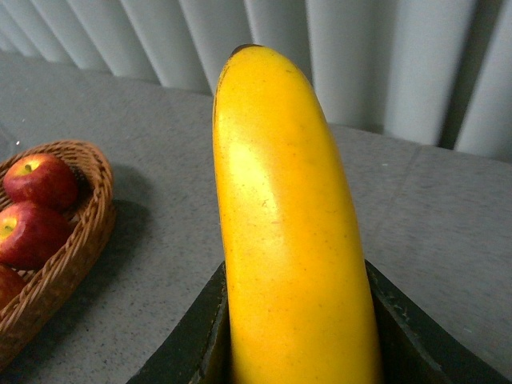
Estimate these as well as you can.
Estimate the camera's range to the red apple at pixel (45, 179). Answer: 0.365 meters
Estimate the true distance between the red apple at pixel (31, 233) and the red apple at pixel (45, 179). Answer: 0.074 meters
